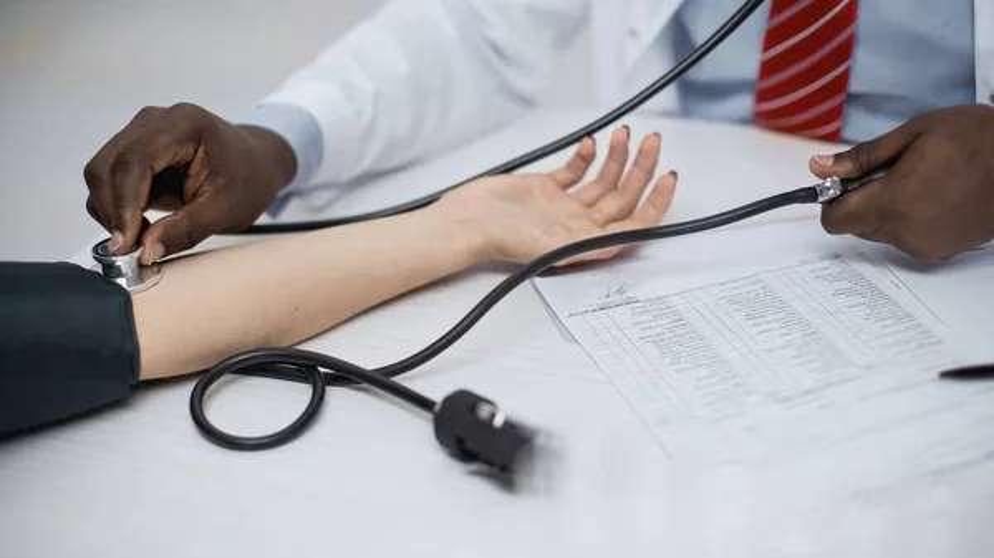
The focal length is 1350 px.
The direct distance between point [310, 245] and the stethoscope chest piece at [125, 267] works out to 13.0 centimetres.
Seen from the camera, point [398, 177] lies at a depth of 113.7 centimetres.
Looking through the camera, the stethoscope chest piece is about 83.5 centimetres away.
The z-distance from the camera to point [844, 399] is 80.6 centimetres.
The depth at point [413, 93] is 116.7 centimetres.
From the viewpoint of this photo, point [310, 245] is 91.1 centimetres away.
Point [844, 399] and point [398, 177] sit about 46.7 centimetres from each other.
